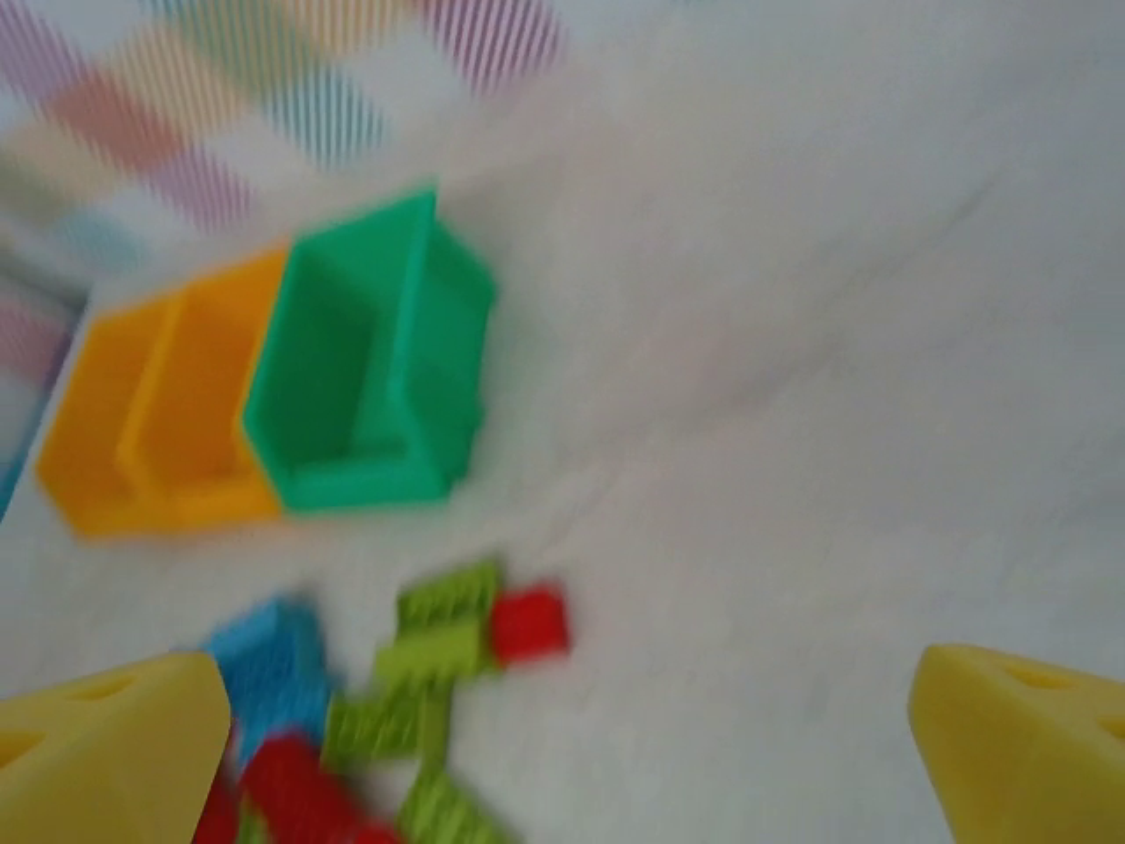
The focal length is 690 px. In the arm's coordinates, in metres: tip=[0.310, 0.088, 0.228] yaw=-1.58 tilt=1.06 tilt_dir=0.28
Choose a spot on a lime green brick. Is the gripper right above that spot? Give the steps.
Lime green brick: pixel (463, 593)
Spot straight below the gripper: (827, 775)
Offset right in the picture ≈ -0.159 m
Offset up in the picture ≈ 0.088 m
Picture right, in the arm's axes = (cos(yaw), sin(yaw)) = (cos(-1.58), sin(-1.58)) = (-0.009, -1.000)
Picture up, in the arm's axes = (-sin(yaw), cos(yaw)) = (1.000, -0.009)
Move = offset right × picture right + offset up × picture up = -0.159 × (-0.009, -1.000) + 0.088 × (1.000, -0.009) = (0.089, 0.158) m
Goal = tip + move = (0.310, 0.088) + (0.089, 0.158) = (0.399, 0.246) m
Length of the move = √(0.089² + 0.158²) = 0.181 m
Lined up (within 0.02 m)? 0.181 ≥ 0.02, so no
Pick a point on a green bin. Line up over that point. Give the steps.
Green bin: pixel (361, 414)
Spot straight below the gripper: (827, 775)
Offset right in the picture ≈ -0.260 m
Offset up in the picture ≈ 0.229 m
Picture right, in the arm's axes = (cos(yaw), sin(yaw)) = (cos(-1.58), sin(-1.58)) = (-0.009, -1.000)
Picture up, in the arm's axes = (-sin(yaw), cos(yaw)) = (1.000, -0.009)
Move = offset right × picture right + offset up × picture up = -0.260 × (-0.009, -1.000) + 0.229 × (1.000, -0.009) = (0.231, 0.258) m
Goal = tip + move = (0.310, 0.088) + (0.231, 0.258) = (0.541, 0.346) m
Length of the move = √(0.231² + 0.258²) = 0.346 m
Lined up to begin with (within 0.02 m)? 0.346 ≥ 0.02, so no
